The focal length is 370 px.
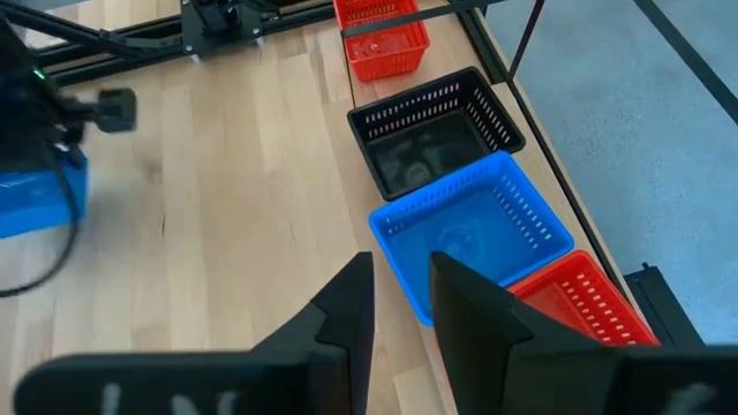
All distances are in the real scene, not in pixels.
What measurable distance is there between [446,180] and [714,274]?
47.48 inches

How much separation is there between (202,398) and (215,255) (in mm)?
458

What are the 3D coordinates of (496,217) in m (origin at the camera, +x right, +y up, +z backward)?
(0.129, -0.013, -0.371)

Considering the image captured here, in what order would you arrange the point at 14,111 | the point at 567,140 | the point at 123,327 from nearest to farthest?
the point at 14,111, the point at 123,327, the point at 567,140

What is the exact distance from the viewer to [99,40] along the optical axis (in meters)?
0.532

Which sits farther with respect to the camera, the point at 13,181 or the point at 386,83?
the point at 386,83

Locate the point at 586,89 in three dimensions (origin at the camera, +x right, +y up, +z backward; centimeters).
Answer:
(81.0, 43.0, -135.8)

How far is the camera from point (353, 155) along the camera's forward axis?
493 mm

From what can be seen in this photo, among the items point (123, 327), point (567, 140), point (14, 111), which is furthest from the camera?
point (567, 140)

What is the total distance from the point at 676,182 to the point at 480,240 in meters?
1.217

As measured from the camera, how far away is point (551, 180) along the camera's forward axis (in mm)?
416

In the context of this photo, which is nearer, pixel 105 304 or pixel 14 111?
pixel 14 111

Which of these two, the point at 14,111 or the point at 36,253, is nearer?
the point at 14,111

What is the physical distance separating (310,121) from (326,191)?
0.113 m

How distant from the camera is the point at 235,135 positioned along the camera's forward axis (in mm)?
523

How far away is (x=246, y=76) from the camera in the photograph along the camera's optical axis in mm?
562

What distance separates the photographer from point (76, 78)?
580 millimetres

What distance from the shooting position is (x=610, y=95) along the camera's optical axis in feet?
4.403

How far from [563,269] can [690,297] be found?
3.415 ft

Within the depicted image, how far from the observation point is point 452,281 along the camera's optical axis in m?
0.086

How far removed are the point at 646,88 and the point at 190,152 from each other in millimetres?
1560

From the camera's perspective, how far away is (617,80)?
1.369 m

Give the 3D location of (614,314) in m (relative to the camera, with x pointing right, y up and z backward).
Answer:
(0.209, -0.093, -0.310)
